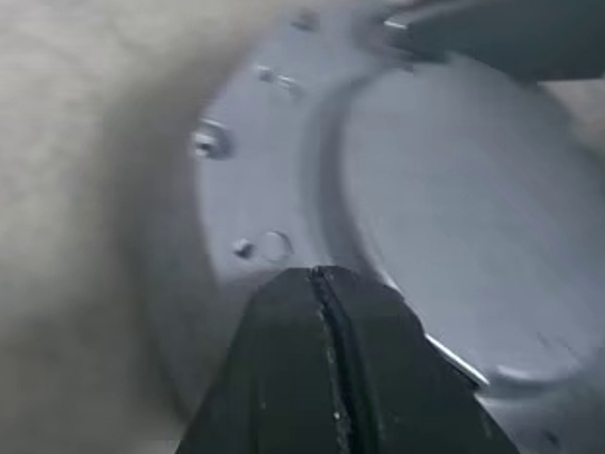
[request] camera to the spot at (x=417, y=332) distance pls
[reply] The spot at (x=417, y=332) sits about 77 mm away.
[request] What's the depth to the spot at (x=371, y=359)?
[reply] Roughly 72 mm.
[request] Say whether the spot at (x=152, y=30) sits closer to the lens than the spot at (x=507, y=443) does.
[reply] No.
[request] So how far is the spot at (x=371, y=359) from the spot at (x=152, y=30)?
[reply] I get 108 mm.
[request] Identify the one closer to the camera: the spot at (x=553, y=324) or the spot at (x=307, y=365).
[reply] That would be the spot at (x=307, y=365).
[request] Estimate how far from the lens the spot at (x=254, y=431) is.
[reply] Around 66 mm.
